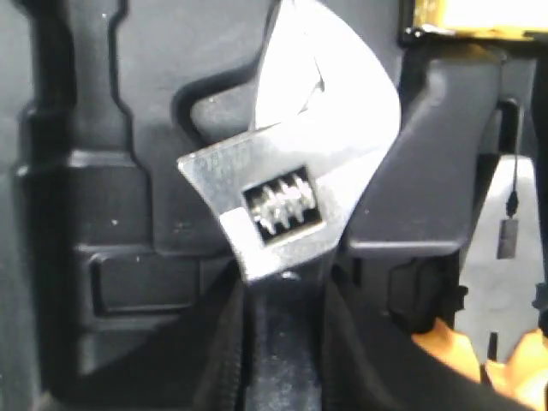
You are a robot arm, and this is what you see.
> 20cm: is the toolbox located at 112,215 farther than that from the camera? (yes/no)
no
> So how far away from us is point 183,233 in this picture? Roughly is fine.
11cm
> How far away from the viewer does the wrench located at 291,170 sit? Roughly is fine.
10cm
